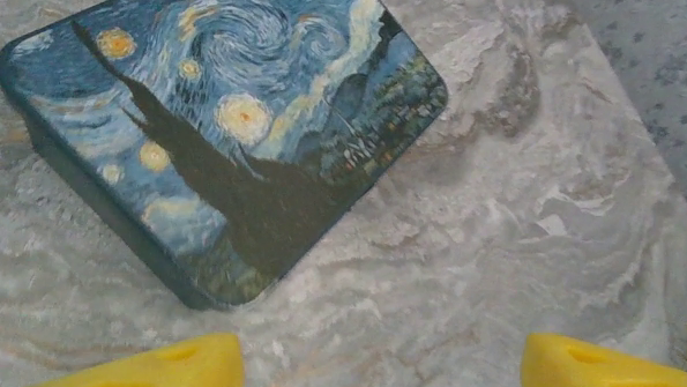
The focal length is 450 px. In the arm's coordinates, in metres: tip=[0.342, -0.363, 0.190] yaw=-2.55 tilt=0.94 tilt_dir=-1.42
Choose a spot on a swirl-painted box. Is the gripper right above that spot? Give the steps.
Swirl-painted box: at (222, 105)
Going straight down, the gripper lands at: (215, 360)
Error right in the image ~ -0.026 m
Error up in the image ~ 0.099 m
Image right, in the arm's axes = (cos(yaw), sin(yaw)) = (cos(-2.55), sin(-2.55)) = (-0.830, -0.558)
Image up, in the arm's axes = (-sin(yaw), cos(yaw)) = (0.558, -0.830)
Move = error right * image right + error up * image up = -0.026 * (-0.830, -0.558) + 0.099 * (0.558, -0.830) = (0.077, -0.068) m
New position = tip + move = (0.342, -0.363) + (0.077, -0.068) = (0.419, -0.431) m
Distance to move = sqrt(0.077**2 + (-0.068)**2) = 0.103 m
Lined up (within 0.02 m)? 0.103 >= 0.02, so no
